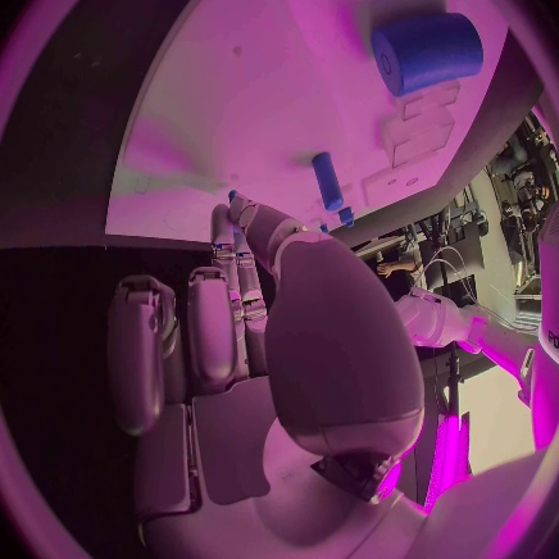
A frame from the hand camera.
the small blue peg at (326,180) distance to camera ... 122 mm.
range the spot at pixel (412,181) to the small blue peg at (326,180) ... 201 mm.
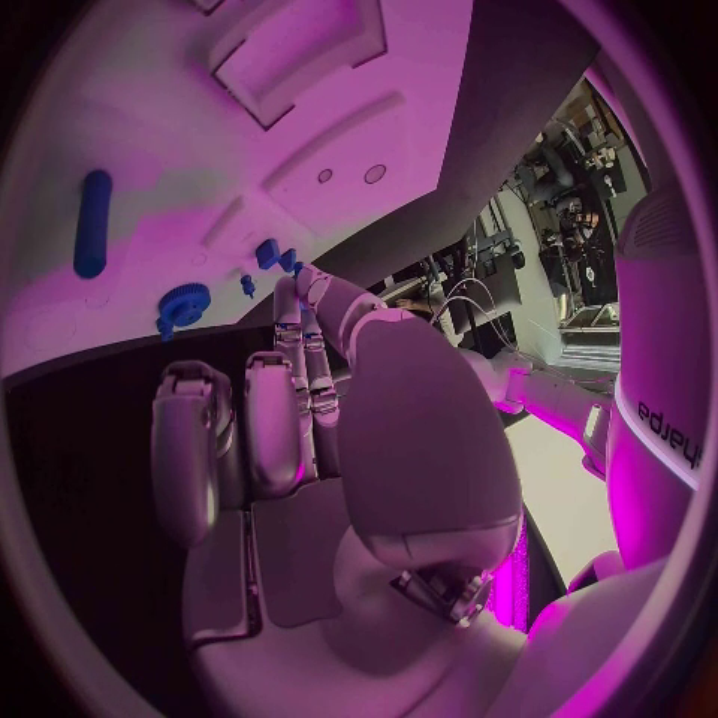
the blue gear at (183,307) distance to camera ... 168 mm.
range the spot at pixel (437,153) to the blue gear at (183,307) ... 296 mm.
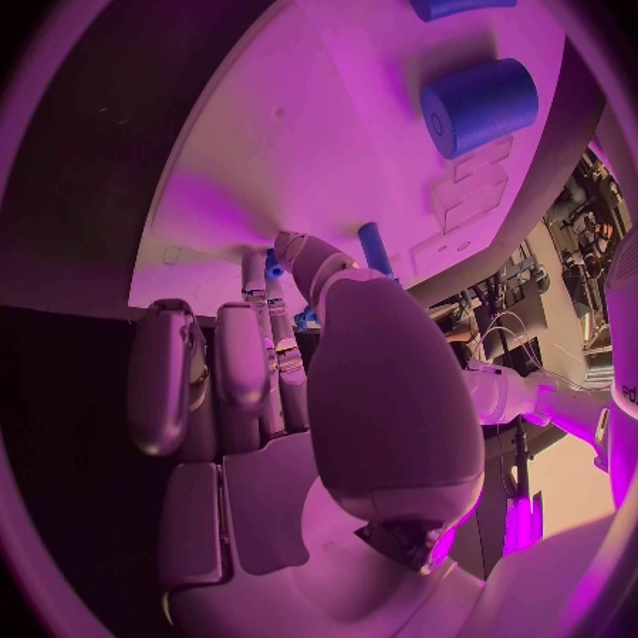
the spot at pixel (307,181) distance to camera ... 103 mm.
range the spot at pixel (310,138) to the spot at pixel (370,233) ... 72 mm.
